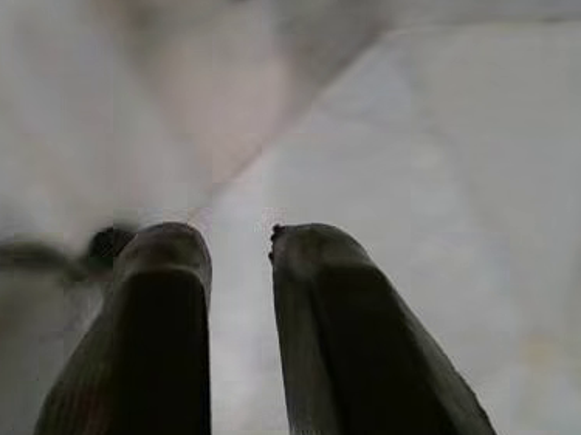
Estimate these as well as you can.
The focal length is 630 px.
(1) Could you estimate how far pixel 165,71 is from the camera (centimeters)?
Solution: Estimated at 59.4 centimeters.
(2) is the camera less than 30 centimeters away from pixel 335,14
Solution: no
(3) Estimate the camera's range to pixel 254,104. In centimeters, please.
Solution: I'd estimate 61.1 centimeters.
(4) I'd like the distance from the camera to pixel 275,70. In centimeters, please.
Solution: Roughly 61.0 centimeters from the viewpoint.
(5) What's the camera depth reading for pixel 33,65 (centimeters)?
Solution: Roughly 57.3 centimeters from the viewpoint.
